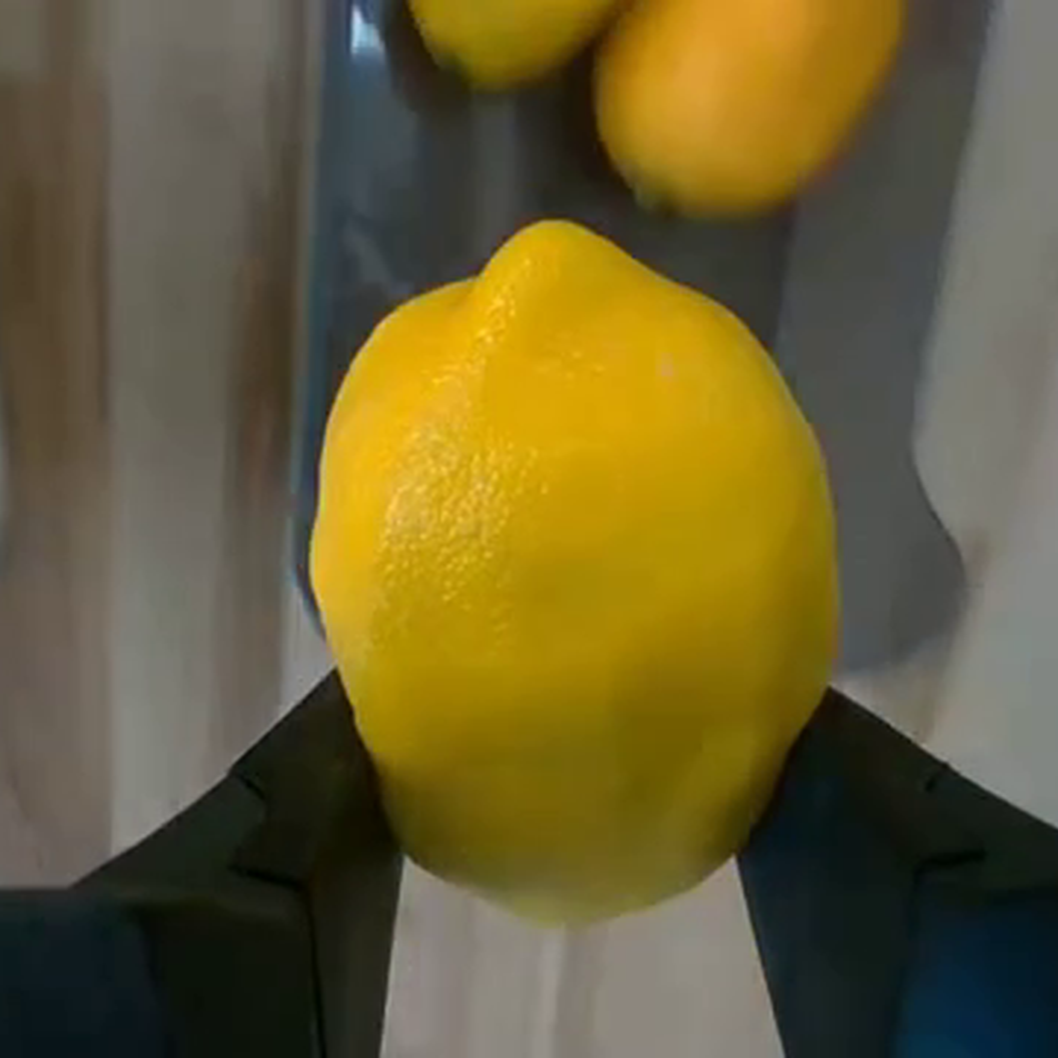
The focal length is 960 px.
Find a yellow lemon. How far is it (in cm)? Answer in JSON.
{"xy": [574, 559], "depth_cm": 7.4}
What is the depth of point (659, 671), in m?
0.078
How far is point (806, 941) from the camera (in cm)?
8.2
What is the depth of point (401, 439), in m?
0.075
